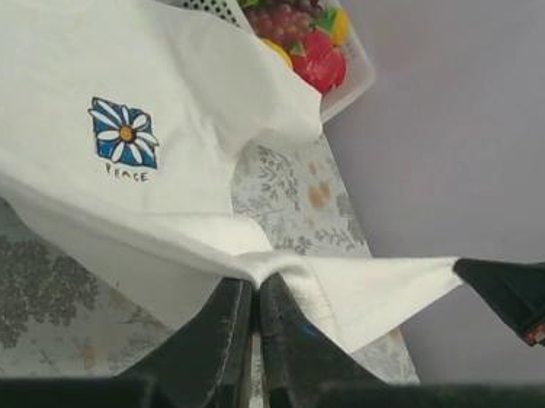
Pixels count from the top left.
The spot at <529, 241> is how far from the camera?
33.1 inches
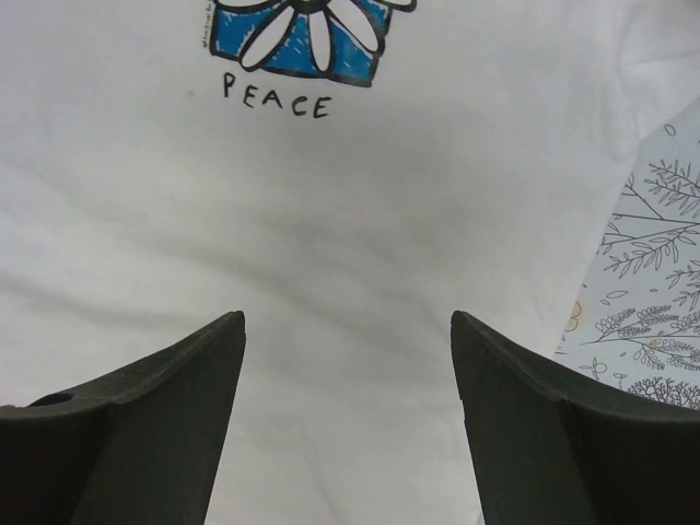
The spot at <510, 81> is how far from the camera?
6.8 inches
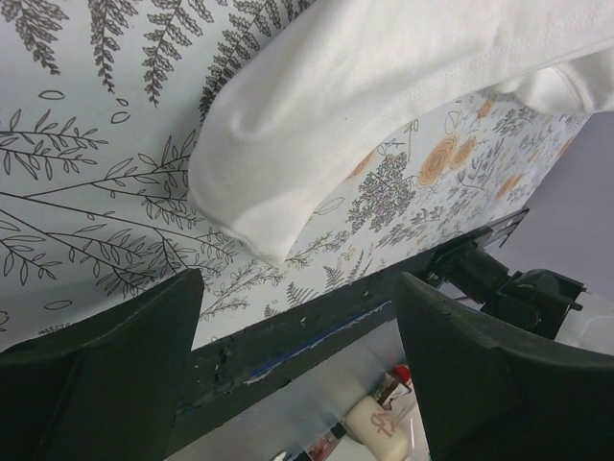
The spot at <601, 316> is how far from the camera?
15.8 inches
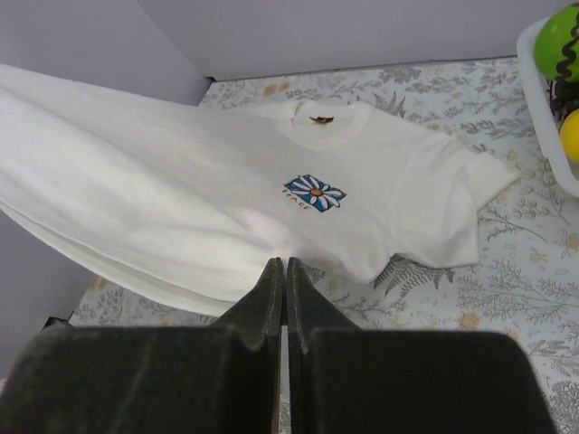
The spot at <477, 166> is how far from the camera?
19.3 inches
